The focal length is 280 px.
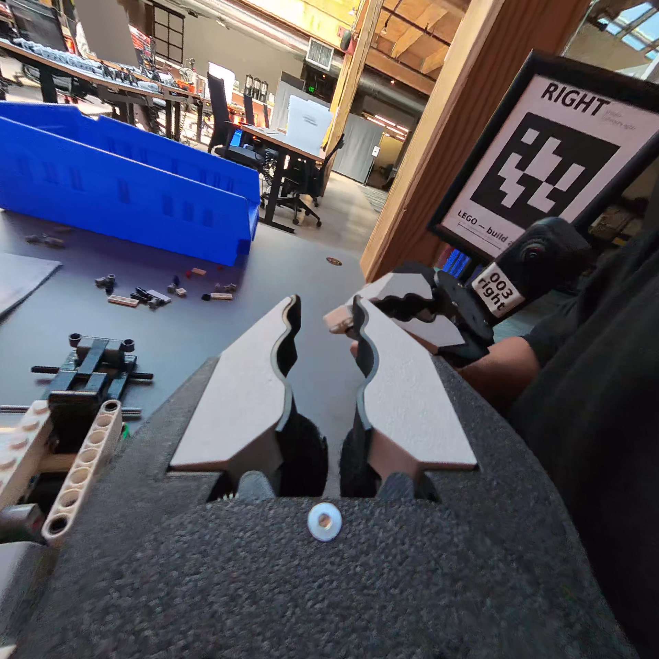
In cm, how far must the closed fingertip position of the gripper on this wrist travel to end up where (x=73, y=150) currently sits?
35.0

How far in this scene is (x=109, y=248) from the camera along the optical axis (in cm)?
33.8

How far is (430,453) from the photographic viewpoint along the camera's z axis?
65mm

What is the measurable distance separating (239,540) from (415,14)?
25.116 feet

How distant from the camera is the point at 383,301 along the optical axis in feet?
0.566

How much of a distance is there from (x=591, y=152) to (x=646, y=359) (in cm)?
42.7

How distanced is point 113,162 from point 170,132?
504.9cm

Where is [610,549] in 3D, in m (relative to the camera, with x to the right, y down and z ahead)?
(0.186, 0.145, 0.183)

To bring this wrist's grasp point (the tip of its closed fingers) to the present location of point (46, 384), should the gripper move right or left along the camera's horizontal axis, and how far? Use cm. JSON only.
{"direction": "left", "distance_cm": 19.4}

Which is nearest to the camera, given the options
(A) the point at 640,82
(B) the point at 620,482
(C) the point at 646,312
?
(B) the point at 620,482

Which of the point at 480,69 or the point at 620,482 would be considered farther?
the point at 480,69

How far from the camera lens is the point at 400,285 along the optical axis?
192mm

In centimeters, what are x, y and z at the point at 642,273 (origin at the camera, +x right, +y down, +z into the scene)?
(27.1, -4.8, 23.9)

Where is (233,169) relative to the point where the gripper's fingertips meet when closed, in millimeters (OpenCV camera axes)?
(-171, -271, 339)

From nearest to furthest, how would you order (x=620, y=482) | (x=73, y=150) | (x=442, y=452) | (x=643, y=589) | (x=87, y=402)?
(x=442, y=452), (x=87, y=402), (x=643, y=589), (x=620, y=482), (x=73, y=150)

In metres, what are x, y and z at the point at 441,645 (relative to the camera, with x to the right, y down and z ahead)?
(0.015, 0.043, 0.038)

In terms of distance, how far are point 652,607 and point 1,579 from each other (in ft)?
0.996

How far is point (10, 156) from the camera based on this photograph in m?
0.290

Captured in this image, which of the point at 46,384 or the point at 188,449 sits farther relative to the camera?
the point at 46,384

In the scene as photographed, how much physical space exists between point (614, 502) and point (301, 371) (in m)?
0.255

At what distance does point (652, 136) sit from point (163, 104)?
5.204 meters

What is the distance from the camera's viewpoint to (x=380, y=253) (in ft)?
2.612

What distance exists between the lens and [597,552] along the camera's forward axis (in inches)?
7.37

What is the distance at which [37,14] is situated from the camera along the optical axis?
2.561m

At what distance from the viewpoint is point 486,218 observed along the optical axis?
0.553 meters

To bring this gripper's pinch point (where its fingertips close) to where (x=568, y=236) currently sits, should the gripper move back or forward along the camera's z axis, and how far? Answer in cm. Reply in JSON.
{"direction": "forward", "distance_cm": 3.4}

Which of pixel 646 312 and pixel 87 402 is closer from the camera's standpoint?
pixel 87 402
